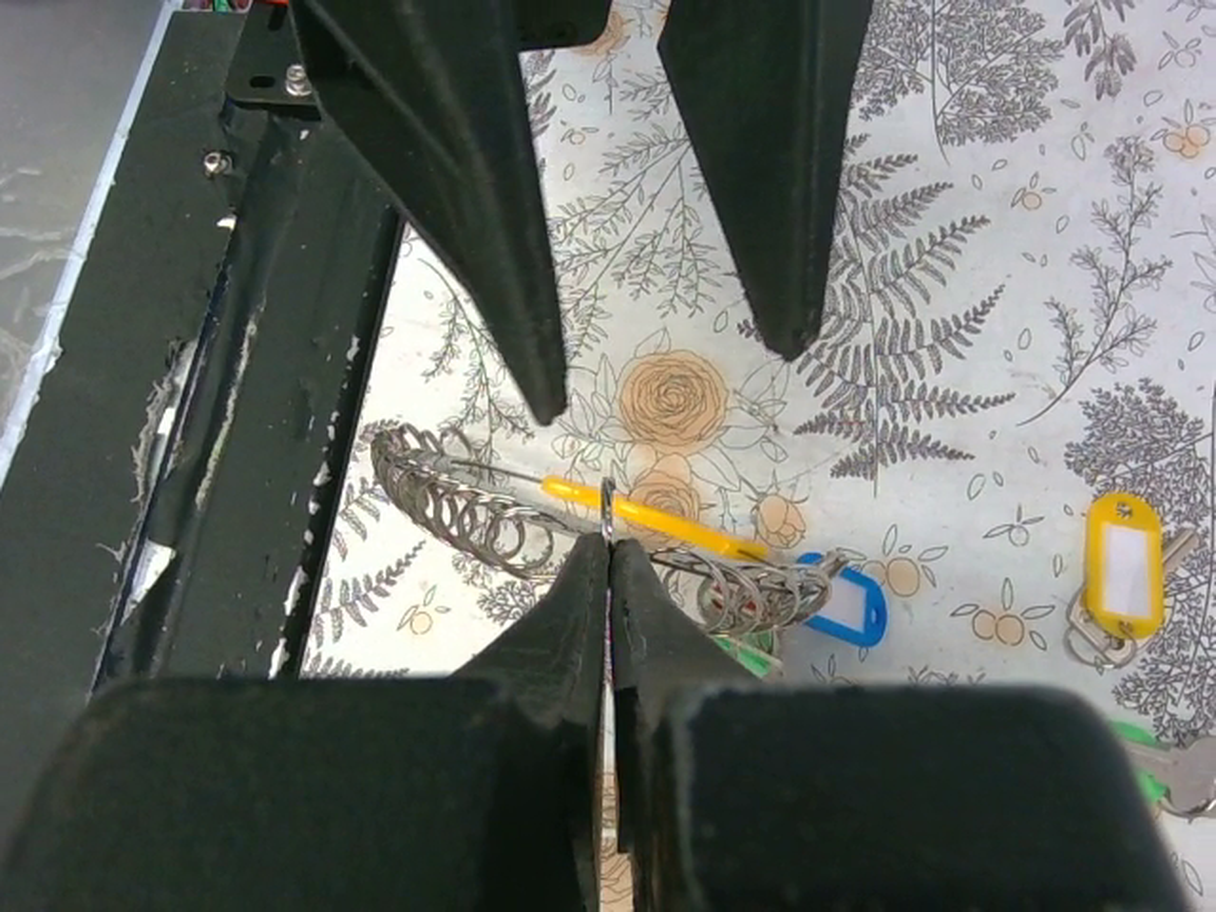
Can you estimate how wide the yellow-tagged key located at x=1125, y=574 actually is?
a. 0.3 centimeters
b. 0.6 centimeters
c. 2.3 centimeters
d. 1.1 centimeters
c
